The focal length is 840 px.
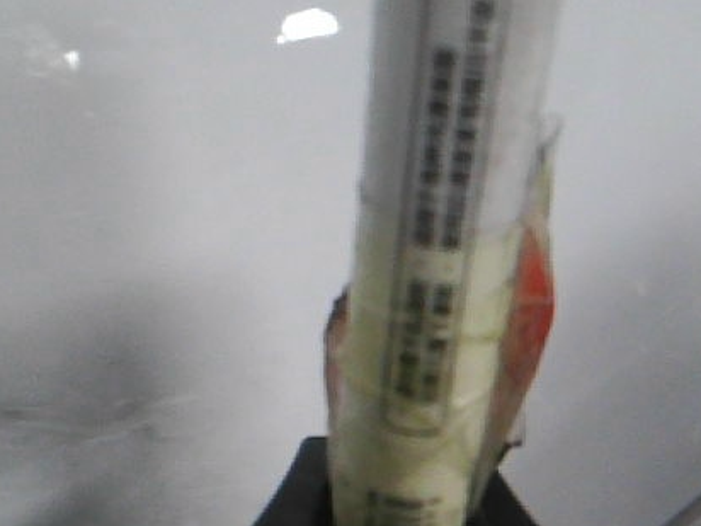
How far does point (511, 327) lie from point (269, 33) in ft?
0.26

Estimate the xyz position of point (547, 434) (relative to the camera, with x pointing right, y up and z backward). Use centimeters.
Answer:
(5.8, -5.1, -24.5)

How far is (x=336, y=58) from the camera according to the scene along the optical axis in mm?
158

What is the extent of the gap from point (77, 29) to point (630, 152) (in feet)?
0.50

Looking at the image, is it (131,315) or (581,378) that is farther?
(581,378)

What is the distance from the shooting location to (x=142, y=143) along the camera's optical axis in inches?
5.45

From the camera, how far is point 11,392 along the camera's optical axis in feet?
0.46

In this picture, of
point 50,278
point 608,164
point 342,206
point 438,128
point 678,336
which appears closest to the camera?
point 438,128

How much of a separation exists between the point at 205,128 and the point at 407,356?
82mm

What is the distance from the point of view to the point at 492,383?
8.2 cm

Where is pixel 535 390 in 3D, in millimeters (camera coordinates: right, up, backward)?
(52, -36, -234)

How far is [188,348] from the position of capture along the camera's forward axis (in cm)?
15.8

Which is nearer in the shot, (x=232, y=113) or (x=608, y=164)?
(x=232, y=113)

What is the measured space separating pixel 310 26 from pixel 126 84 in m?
0.04

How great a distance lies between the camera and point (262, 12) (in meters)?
0.15

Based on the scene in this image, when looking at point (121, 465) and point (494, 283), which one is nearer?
point (494, 283)

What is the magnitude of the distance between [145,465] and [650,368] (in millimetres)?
177

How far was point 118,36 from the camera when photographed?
0.13 m

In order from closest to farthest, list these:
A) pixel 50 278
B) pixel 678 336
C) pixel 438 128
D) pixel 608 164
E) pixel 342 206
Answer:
pixel 438 128 → pixel 50 278 → pixel 342 206 → pixel 608 164 → pixel 678 336

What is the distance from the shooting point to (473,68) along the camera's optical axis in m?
0.06

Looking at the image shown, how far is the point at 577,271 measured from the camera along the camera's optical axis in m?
0.23

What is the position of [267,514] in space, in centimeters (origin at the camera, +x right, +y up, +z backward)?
(-0.9, -2.7, -9.0)

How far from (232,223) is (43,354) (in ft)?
0.13
